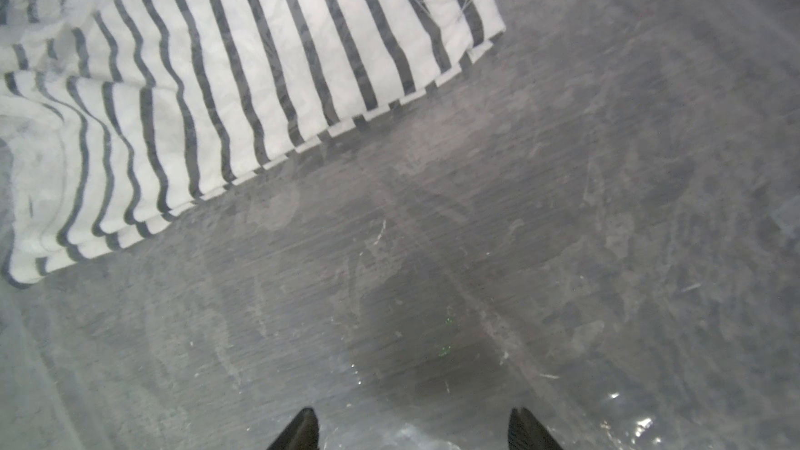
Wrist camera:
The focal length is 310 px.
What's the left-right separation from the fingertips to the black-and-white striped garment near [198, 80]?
11.8 cm left
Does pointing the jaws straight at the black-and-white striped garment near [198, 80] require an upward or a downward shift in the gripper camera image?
Up
